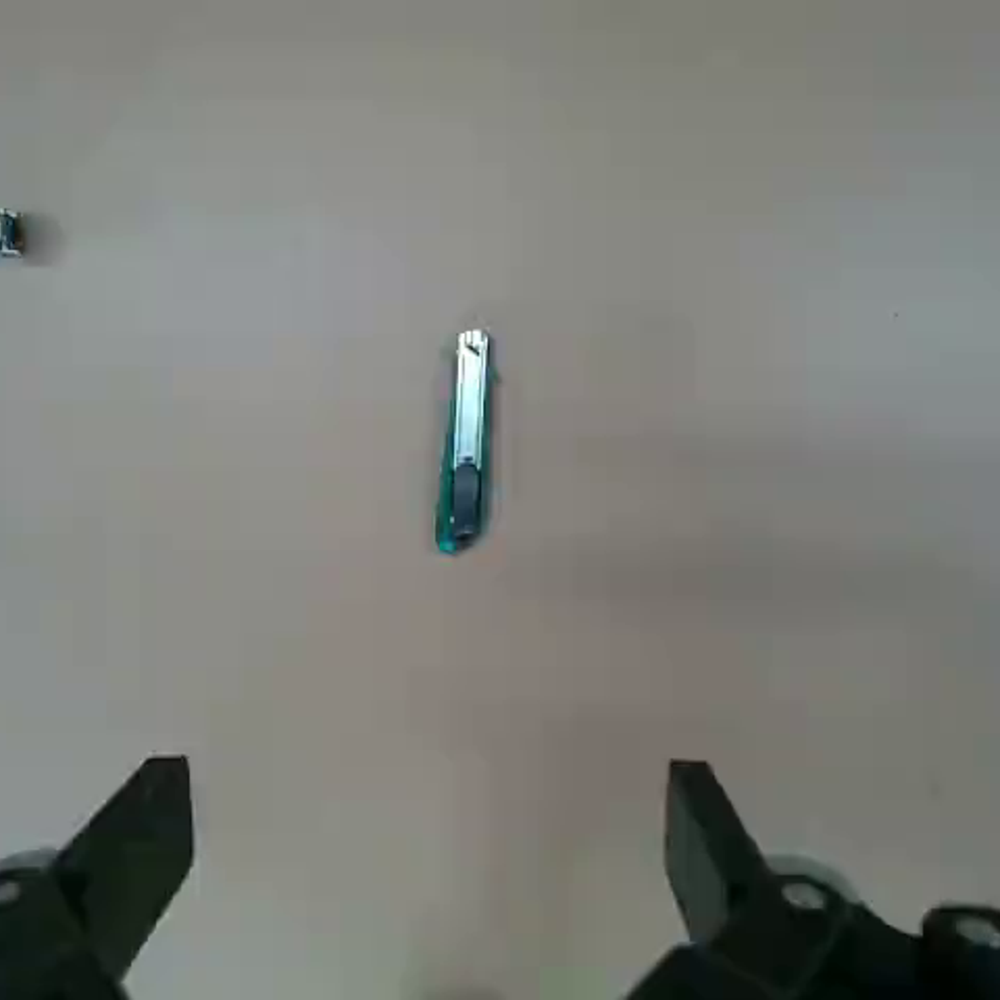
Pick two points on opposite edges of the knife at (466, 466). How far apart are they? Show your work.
Physical size ≈ 17.2 cm
Edges: (458, 552), (480, 330)
Size in the image = sqrt((480 - 458)^2 + (552 - 330)^2) = 223 px
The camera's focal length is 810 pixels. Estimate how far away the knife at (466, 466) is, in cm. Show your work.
Distance from the camera = focal length * physical size / size in the image = 810 * 17.2 / 223 = 62.5 cm
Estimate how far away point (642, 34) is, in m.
0.57
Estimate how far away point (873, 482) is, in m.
0.63
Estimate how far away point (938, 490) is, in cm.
63.1
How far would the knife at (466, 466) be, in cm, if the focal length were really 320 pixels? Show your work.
Distance from the camera = focal length * physical size / size in the image = 320 * 17.2 / 223 = 24.7 cm
